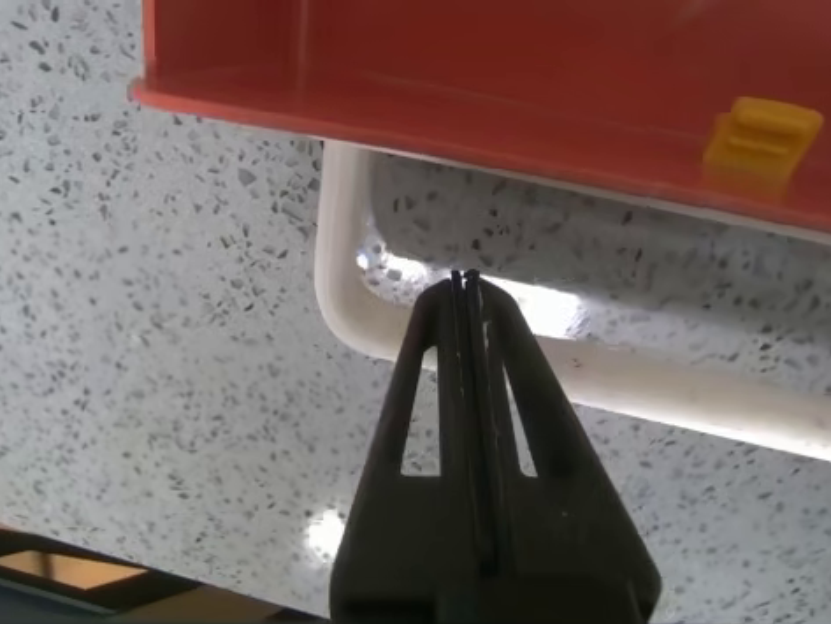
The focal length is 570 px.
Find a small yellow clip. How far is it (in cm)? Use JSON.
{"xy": [763, 143], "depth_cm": 11.8}
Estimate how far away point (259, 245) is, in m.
0.164
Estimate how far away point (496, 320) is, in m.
0.107
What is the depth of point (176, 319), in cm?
18.0
